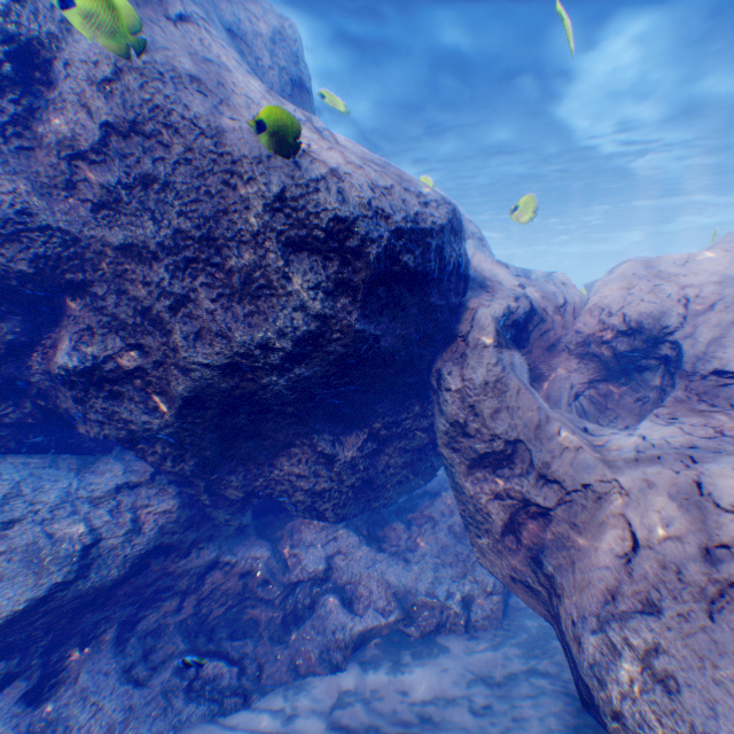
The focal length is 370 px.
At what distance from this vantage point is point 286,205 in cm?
364

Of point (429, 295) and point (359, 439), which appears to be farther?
point (359, 439)

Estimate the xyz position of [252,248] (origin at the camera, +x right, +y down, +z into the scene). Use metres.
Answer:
(-1.18, -1.22, 3.78)

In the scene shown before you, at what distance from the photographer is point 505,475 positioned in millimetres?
4934

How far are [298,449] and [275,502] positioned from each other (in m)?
2.05

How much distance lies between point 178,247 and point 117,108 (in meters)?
1.39

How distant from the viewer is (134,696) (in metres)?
4.61

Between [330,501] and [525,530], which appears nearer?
[525,530]

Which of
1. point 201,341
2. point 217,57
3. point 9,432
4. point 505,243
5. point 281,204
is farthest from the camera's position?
point 505,243

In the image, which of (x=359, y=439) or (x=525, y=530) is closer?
(x=525, y=530)

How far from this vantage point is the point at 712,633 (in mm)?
3246

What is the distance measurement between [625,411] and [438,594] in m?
4.25

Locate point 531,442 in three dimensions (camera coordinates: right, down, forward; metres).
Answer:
(2.14, 0.98, 4.77)

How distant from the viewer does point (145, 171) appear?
369 cm

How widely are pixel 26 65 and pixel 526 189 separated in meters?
23.2

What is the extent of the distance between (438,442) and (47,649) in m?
5.65

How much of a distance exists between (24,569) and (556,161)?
2216cm

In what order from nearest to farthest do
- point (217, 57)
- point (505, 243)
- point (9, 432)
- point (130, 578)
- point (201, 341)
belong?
point (201, 341) → point (217, 57) → point (9, 432) → point (130, 578) → point (505, 243)

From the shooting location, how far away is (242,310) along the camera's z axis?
3914mm

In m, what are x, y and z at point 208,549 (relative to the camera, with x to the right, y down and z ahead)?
(-2.52, 2.90, 5.81)

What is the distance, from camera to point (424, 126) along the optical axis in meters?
14.5

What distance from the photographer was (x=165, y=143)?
3664 mm

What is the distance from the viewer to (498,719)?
382 centimetres
